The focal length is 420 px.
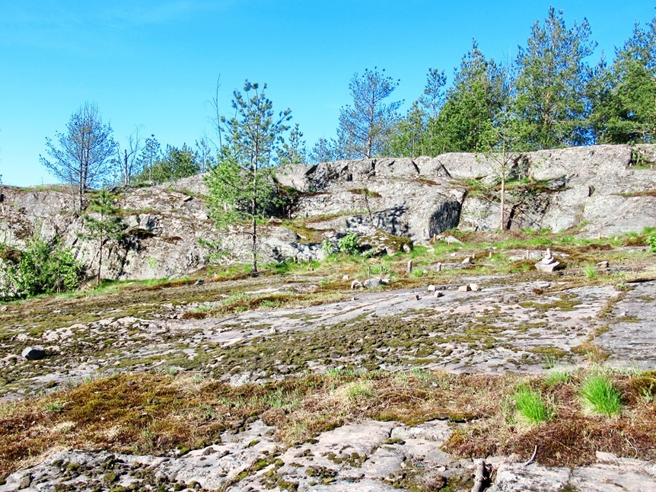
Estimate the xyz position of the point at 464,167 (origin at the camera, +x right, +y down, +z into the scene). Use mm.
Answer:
(14552, -8279, 44693)

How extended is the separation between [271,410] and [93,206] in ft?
147

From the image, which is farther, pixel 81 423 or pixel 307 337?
pixel 307 337

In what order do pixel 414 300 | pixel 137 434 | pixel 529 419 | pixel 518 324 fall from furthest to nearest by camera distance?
pixel 414 300 → pixel 518 324 → pixel 137 434 → pixel 529 419

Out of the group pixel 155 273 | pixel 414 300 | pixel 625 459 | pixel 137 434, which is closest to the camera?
pixel 625 459

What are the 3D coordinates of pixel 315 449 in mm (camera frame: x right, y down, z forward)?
(-135, 2228, 4552)

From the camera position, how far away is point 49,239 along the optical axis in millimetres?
43026

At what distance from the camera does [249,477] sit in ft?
13.9

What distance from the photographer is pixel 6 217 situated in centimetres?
4462

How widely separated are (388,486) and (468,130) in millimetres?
53998

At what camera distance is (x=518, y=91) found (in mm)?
54193

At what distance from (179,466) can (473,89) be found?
5886 cm

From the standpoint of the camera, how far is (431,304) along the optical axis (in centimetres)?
1234

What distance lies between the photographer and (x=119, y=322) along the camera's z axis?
47.7 ft

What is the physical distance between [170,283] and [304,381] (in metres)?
26.0

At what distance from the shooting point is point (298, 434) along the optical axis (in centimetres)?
495

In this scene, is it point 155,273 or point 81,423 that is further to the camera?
point 155,273

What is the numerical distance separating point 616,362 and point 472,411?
2703 mm

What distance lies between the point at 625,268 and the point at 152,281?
33.4m

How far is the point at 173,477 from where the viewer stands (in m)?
4.44

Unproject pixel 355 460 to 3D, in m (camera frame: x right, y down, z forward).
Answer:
(0.27, 2.16, 4.19)

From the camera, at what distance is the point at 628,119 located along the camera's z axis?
169 ft

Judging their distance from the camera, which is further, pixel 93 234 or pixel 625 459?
pixel 93 234
